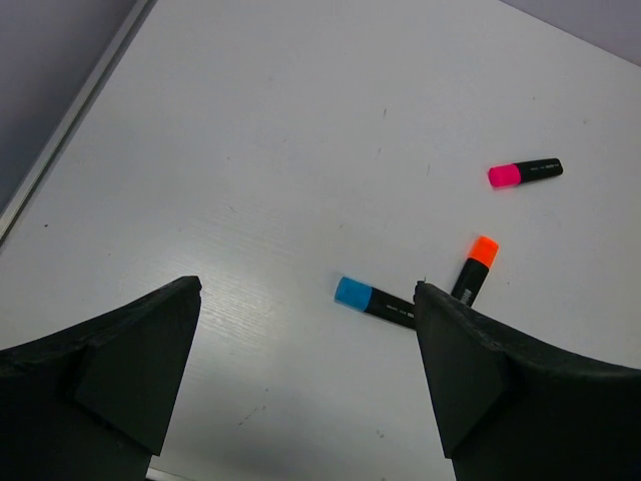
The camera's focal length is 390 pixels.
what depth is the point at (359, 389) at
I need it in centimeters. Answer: Roughly 38.6 cm.
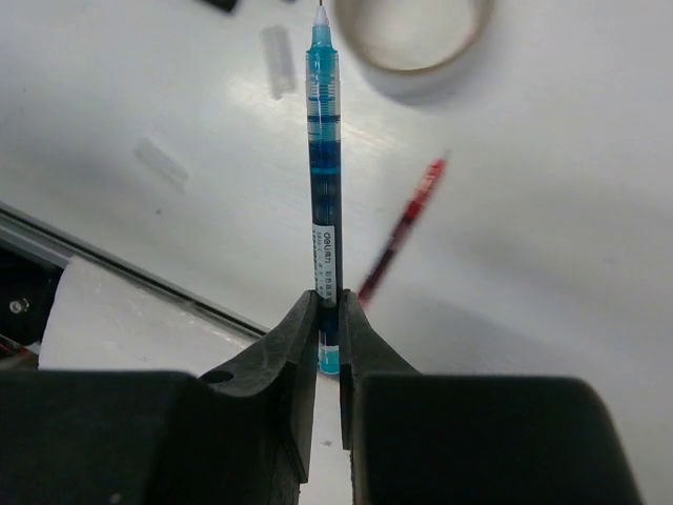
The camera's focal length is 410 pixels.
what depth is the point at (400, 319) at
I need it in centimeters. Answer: Roughly 28.0 cm.
